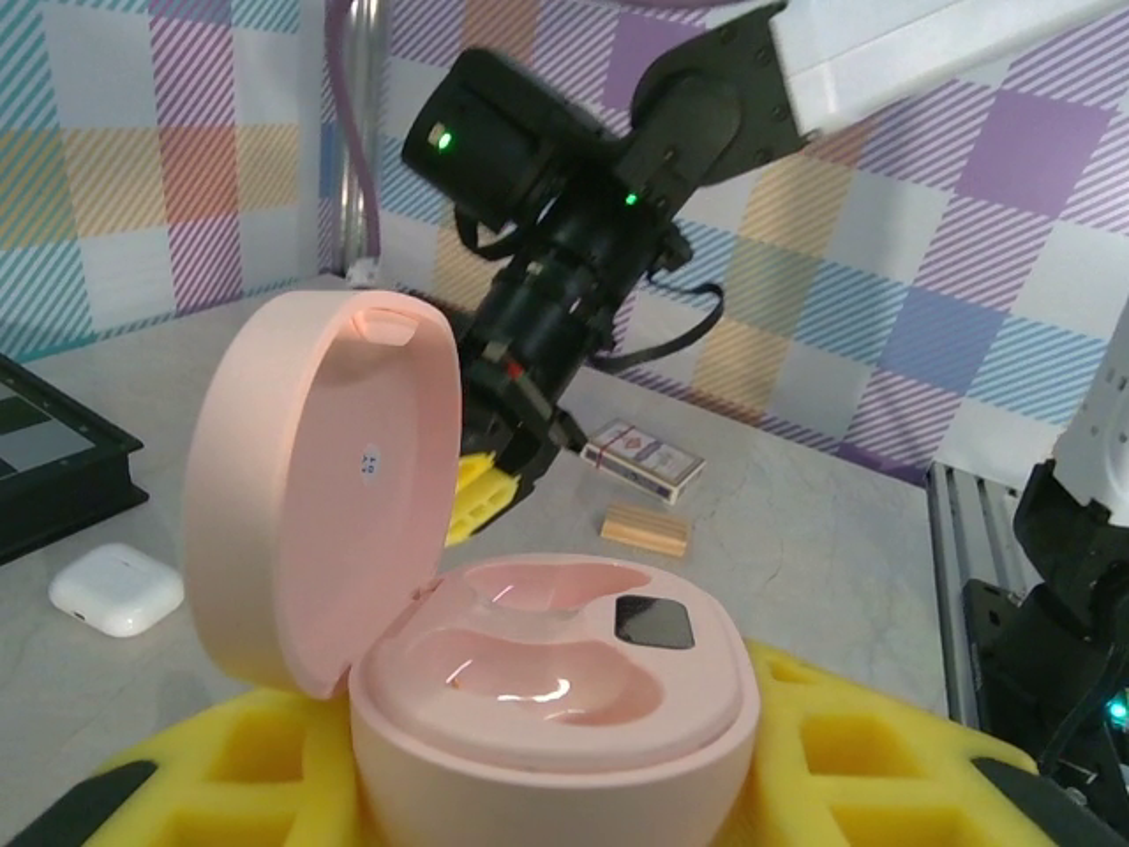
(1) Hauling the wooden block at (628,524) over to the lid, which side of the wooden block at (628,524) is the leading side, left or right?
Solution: Left.
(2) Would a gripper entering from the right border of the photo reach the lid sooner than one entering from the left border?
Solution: No.
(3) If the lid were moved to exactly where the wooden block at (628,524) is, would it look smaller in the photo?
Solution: Yes.
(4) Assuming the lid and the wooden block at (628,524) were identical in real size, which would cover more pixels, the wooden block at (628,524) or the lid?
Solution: The lid.
